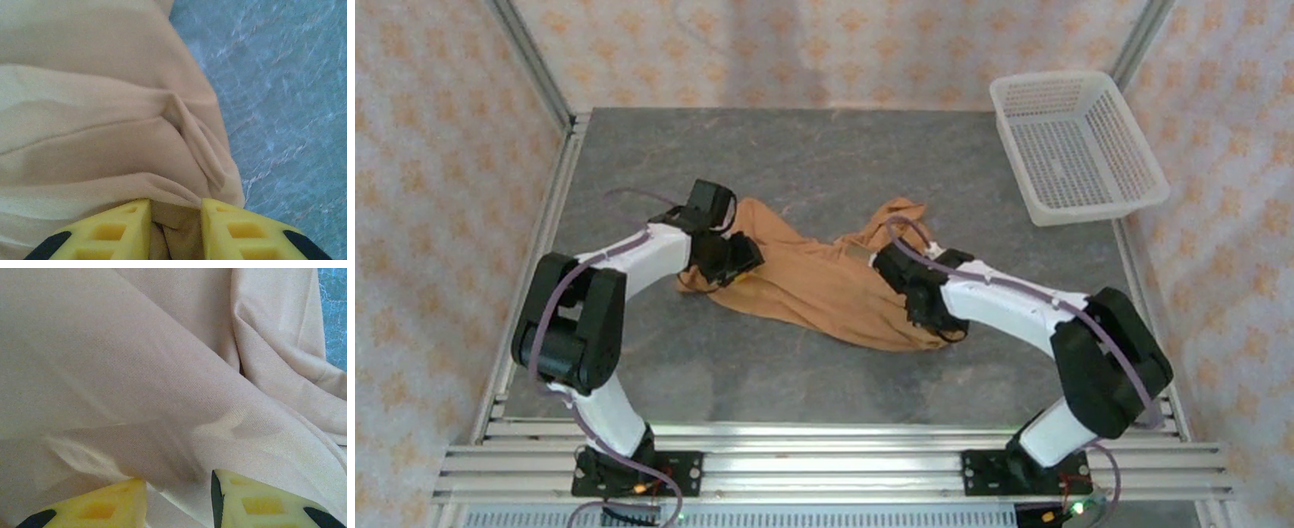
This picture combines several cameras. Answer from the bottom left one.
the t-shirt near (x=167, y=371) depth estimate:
92 mm
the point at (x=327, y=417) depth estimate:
148 mm
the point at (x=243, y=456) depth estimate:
120 mm
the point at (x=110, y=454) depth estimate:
101 mm
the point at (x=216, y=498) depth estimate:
85 mm
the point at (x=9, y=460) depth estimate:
90 mm
